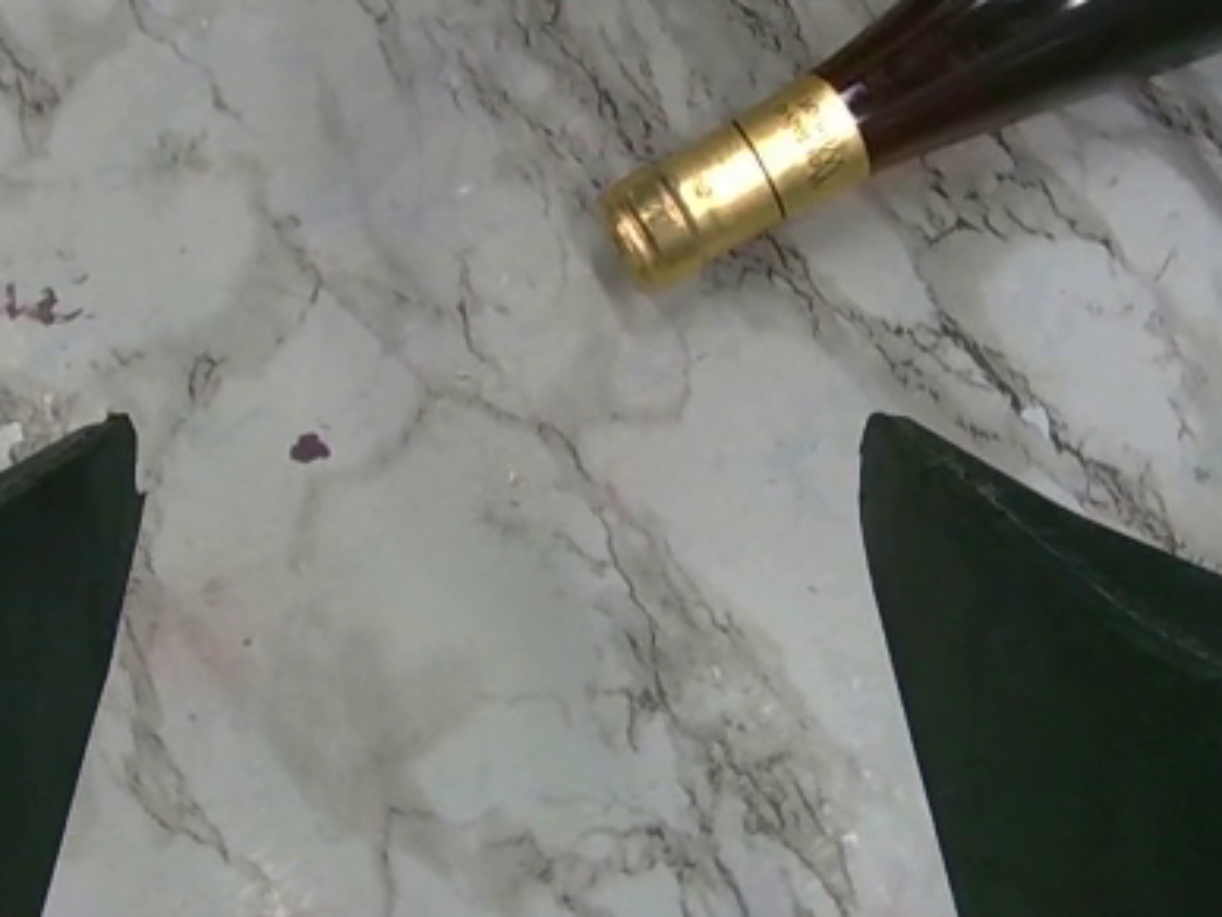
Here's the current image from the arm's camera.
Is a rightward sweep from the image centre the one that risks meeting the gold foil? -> yes
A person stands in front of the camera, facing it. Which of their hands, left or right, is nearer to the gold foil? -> left
